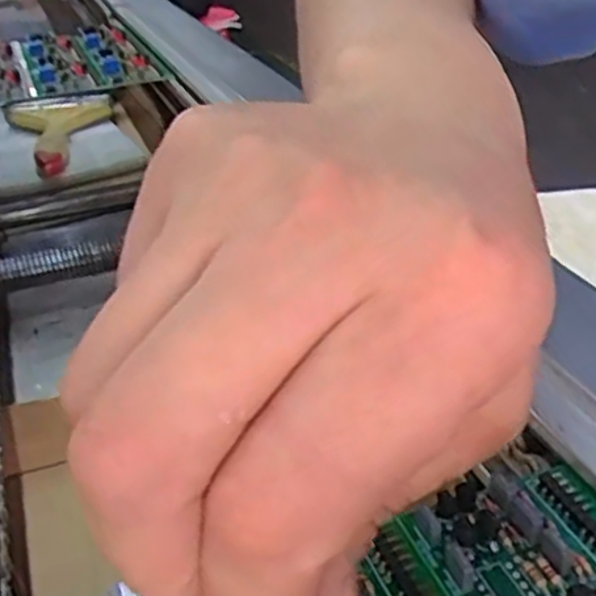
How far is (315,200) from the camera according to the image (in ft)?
0.38

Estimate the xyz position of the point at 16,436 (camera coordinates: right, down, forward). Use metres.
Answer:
(-0.119, 0.058, 0.339)

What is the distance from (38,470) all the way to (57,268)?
0.14 metres

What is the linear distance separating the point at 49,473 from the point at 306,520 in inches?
10.38

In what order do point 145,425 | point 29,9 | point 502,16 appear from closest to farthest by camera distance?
point 145,425
point 502,16
point 29,9

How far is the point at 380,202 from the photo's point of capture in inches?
4.56

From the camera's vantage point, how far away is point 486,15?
0.28m

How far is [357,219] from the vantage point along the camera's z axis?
11.5cm

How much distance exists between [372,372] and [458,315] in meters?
0.01

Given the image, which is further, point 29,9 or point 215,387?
point 29,9

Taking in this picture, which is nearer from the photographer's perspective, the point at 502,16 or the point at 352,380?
the point at 352,380

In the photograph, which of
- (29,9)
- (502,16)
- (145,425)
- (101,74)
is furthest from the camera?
(29,9)

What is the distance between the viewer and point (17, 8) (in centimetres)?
252.4

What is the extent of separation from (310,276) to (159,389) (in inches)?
1.00

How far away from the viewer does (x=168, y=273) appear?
0.392ft

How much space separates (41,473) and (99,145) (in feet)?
1.35

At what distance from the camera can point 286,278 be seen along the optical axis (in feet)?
0.36

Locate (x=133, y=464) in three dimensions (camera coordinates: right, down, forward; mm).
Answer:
(-21, 21, 104)

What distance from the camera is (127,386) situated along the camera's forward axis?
0.11m

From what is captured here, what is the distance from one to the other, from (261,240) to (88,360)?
0.03 meters

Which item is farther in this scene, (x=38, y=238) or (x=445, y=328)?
(x=38, y=238)

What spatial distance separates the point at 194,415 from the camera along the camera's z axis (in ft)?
0.35

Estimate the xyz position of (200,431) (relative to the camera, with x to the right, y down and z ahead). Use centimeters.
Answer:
(-1.3, 1.7, 10.6)
